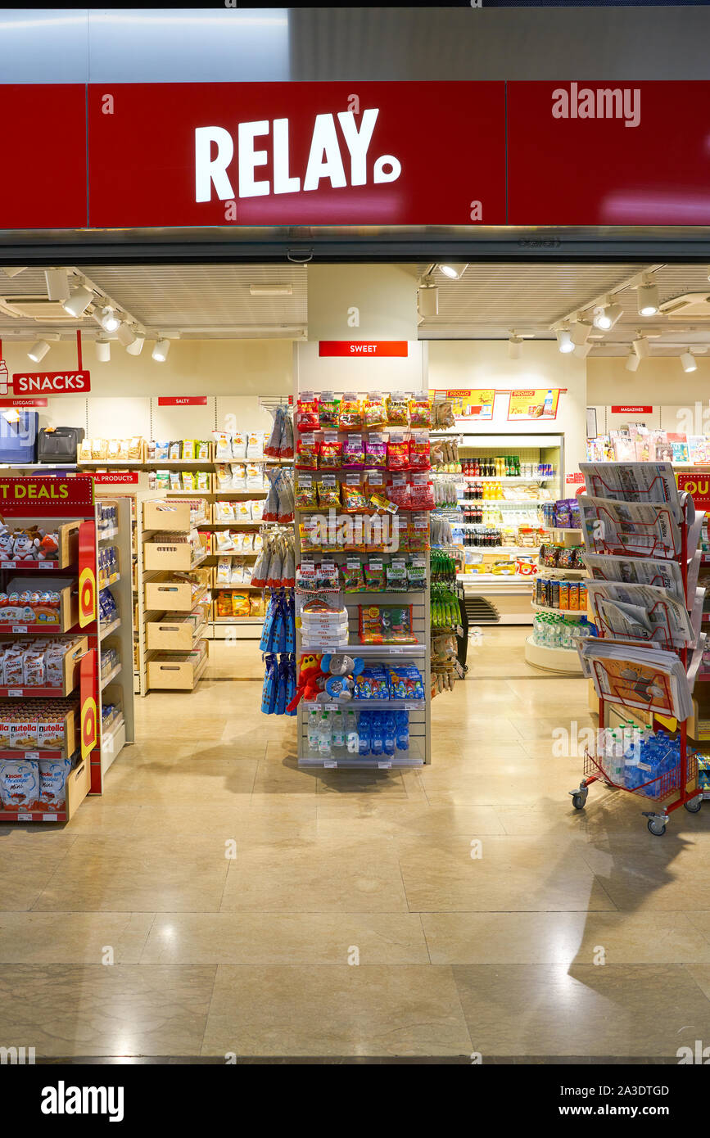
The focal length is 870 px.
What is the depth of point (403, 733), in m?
5.41
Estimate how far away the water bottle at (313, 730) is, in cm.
545.7
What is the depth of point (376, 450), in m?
5.25
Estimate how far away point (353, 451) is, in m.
5.23
